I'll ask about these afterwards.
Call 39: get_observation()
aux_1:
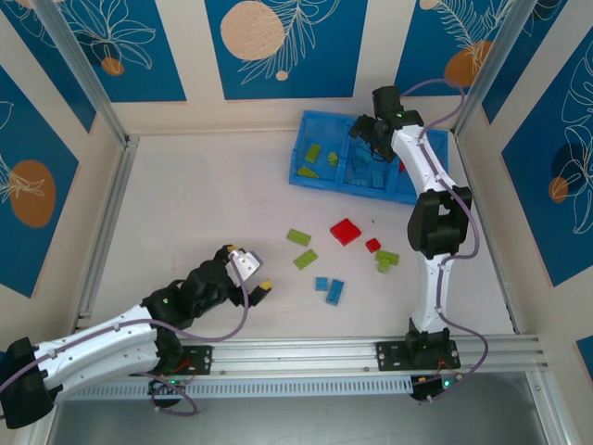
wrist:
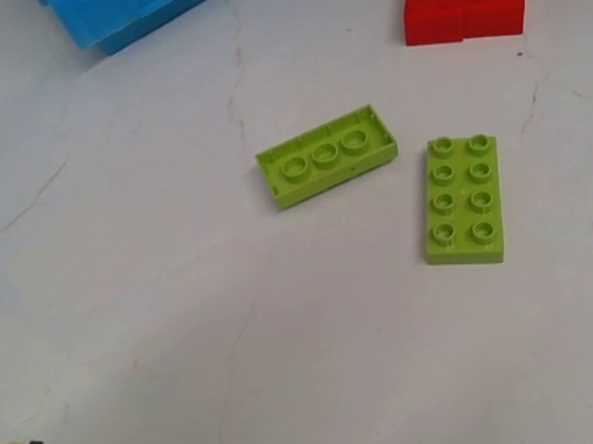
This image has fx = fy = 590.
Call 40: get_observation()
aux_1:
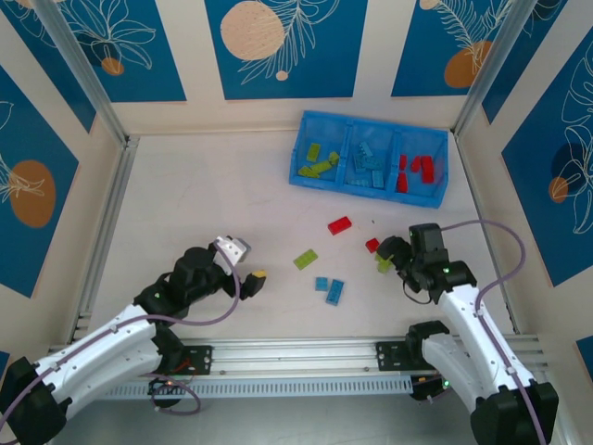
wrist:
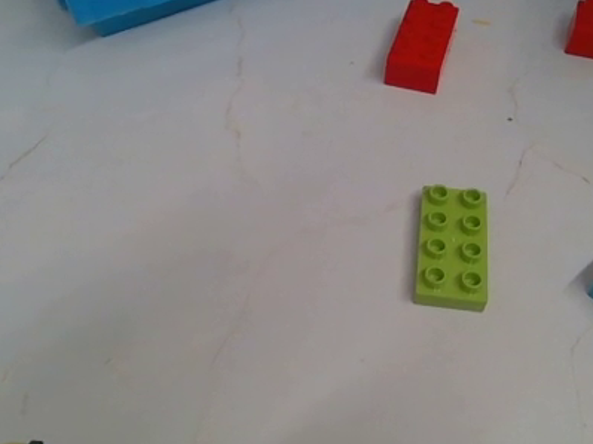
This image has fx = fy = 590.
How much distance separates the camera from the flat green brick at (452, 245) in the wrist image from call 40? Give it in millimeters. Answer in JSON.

{"result_mm": 266}

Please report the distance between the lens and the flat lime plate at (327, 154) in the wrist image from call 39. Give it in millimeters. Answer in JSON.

{"result_mm": 289}

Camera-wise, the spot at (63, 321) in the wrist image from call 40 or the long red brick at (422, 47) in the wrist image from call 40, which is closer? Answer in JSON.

{"result": "spot at (63, 321) in the wrist image from call 40"}

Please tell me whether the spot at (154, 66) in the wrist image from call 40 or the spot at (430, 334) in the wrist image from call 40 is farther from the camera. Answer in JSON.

{"result": "spot at (154, 66) in the wrist image from call 40"}

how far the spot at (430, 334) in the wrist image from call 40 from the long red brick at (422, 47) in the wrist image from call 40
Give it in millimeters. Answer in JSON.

{"result_mm": 178}

